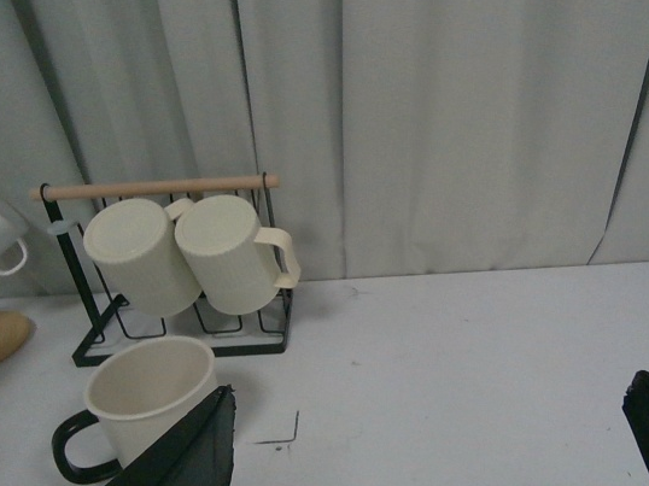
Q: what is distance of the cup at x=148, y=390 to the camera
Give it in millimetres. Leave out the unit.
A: 409
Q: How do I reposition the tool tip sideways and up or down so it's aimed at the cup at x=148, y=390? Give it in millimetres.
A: left by 200, down by 216
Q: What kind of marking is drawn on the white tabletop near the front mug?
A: A dark L-shaped corner mark
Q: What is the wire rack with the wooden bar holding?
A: Two cream-colored mugs are resting on the rack.
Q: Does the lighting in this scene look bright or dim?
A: Dim
